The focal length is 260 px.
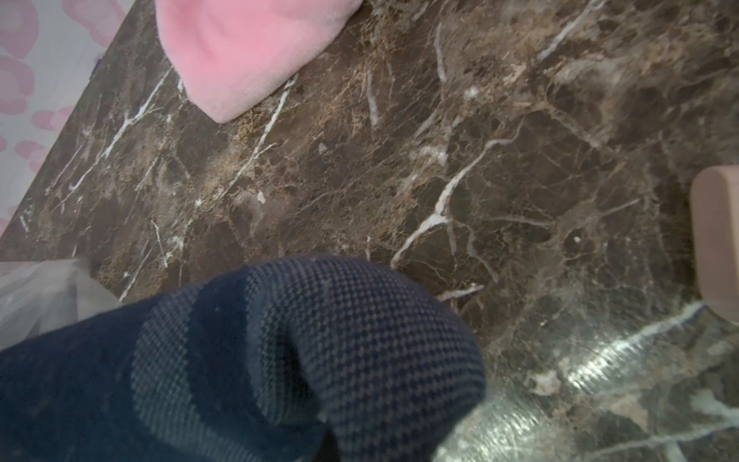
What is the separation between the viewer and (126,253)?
0.284 metres

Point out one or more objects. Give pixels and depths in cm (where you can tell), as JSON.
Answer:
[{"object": "folded pink towel", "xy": [247, 47], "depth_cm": 18.9}, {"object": "navy plaid blanket", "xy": [320, 340]}]

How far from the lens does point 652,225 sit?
0.429 feet

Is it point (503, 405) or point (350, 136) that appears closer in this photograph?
point (503, 405)

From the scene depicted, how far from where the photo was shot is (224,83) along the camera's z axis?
7.91 inches

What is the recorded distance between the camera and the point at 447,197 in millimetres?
168

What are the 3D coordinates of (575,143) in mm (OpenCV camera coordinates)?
(118, -47, 146)

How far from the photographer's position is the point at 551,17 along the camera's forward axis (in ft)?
0.515

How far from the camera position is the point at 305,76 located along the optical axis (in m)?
0.220

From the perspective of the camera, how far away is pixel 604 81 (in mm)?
144

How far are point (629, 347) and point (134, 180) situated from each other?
44.1 cm

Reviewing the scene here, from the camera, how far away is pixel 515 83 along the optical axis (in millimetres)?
160

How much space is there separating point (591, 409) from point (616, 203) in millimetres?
101

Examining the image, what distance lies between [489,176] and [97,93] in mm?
490

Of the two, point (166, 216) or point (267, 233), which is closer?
point (267, 233)

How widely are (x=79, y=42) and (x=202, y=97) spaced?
321 millimetres

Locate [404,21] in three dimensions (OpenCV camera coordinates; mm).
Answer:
(28, -146, 192)

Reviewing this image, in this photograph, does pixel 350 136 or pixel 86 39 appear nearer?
pixel 350 136
